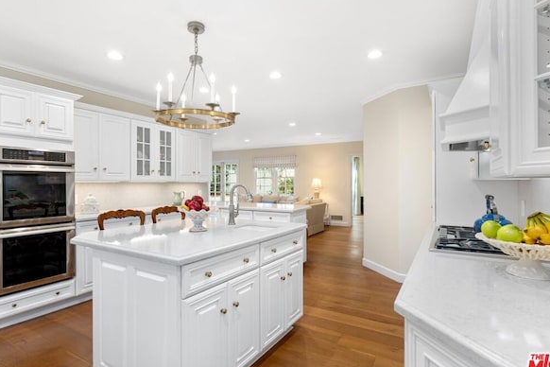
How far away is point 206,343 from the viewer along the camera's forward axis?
1.61m

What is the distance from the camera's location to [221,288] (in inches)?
67.9

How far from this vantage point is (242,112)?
537cm

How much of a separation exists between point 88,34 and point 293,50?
6.04ft

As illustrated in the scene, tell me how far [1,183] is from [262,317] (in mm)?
2595

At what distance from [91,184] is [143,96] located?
1501 mm

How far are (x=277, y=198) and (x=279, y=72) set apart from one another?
6186mm

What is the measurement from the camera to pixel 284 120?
617cm

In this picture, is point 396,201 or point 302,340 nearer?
point 302,340

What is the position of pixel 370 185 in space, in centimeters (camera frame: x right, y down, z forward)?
(144, 3, 436)

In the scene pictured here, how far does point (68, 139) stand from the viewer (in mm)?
3053

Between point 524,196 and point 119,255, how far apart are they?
9.33 ft

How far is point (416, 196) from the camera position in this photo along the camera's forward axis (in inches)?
147

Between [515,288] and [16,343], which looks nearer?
[515,288]

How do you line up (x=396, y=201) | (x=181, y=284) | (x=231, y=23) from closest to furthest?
1. (x=181, y=284)
2. (x=231, y=23)
3. (x=396, y=201)

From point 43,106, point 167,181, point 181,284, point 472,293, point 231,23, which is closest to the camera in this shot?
point 472,293

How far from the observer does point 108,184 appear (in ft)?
13.2

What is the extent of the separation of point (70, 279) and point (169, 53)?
2.57 m

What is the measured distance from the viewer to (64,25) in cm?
233

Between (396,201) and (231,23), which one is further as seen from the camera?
(396,201)

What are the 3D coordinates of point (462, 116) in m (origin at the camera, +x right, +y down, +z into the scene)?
(1.02, -0.36, 1.58)

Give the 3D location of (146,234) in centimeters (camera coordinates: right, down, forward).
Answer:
(-94, 37, 209)

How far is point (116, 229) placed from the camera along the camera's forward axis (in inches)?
87.2
